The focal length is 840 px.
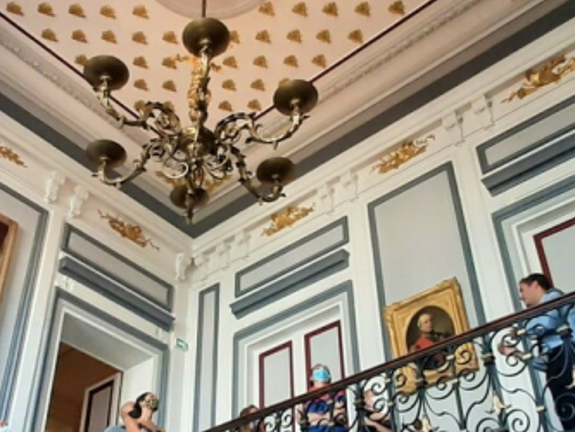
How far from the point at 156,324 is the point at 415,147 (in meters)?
3.16

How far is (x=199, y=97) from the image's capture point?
5459mm

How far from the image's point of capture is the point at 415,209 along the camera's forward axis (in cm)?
764

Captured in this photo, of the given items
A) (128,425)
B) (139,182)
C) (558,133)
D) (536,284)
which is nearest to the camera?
(536,284)

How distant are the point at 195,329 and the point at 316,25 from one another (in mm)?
3347

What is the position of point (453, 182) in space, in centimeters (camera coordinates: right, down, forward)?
(143, -28, 754)

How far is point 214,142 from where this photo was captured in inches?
206

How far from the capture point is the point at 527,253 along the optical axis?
260 inches

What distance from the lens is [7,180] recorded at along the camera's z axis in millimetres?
7991

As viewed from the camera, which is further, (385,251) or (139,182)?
(139,182)

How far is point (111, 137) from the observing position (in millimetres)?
8588

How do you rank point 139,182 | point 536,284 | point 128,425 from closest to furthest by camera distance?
1. point 536,284
2. point 128,425
3. point 139,182

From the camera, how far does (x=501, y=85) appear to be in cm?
776

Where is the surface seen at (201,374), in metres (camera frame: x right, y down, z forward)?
(-0.89, 1.59, 8.26)

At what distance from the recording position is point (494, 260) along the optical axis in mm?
6735

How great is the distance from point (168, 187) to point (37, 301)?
215 centimetres

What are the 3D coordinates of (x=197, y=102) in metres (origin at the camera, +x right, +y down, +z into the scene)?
(-0.60, -0.72, 5.41)

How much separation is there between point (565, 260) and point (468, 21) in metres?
2.42

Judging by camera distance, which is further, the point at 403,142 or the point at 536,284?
the point at 403,142

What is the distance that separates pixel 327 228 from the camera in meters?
8.29

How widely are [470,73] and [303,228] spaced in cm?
218

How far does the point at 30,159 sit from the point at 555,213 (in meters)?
4.96
